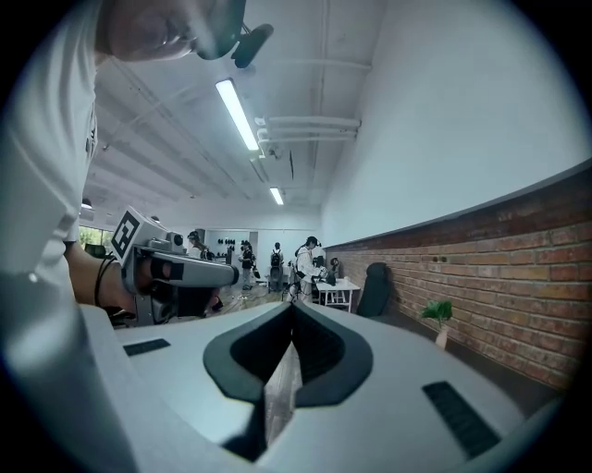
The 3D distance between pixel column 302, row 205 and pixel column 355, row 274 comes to 384cm.
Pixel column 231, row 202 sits 561cm from the camera.
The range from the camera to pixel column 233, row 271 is 16cm.
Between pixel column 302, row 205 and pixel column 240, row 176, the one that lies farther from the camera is pixel column 302, row 205.
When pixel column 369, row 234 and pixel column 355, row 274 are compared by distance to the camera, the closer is pixel column 369, row 234.
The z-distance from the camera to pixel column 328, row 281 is 220cm.
